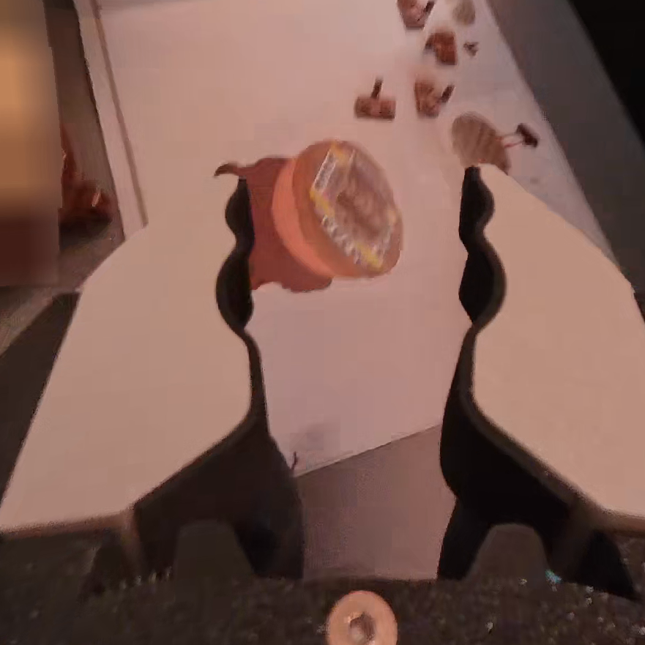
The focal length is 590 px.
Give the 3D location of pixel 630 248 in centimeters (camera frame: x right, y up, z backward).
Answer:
(12.4, 3.1, -22.7)

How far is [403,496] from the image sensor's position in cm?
20.0

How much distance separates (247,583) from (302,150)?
0.191 meters

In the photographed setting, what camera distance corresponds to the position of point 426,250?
0.723 feet

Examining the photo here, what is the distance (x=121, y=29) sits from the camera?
9.13 inches

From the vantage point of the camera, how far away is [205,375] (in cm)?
8.1

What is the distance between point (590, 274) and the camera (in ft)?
0.301

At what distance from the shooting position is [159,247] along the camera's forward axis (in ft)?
0.334

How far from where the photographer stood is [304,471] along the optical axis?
0.200m

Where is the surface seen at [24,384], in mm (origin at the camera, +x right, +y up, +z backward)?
(-38, -7, -81)

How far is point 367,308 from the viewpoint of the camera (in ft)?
0.700

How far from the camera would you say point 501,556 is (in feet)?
0.201

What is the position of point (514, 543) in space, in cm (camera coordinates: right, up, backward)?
(1.9, -2.1, -6.2)
